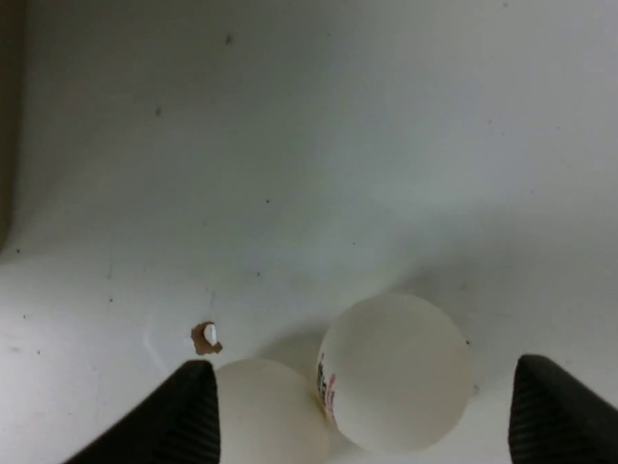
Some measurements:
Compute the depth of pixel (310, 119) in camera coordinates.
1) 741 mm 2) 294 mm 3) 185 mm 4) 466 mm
3) 185 mm
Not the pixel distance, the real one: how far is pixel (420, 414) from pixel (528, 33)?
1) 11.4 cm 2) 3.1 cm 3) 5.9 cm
1) 11.4 cm
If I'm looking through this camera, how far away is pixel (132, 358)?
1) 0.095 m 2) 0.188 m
2) 0.188 m
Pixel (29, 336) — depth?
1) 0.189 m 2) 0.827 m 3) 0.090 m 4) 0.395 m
1) 0.189 m
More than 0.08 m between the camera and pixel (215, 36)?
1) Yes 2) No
1) Yes
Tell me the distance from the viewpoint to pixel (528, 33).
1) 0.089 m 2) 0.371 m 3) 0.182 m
3) 0.182 m
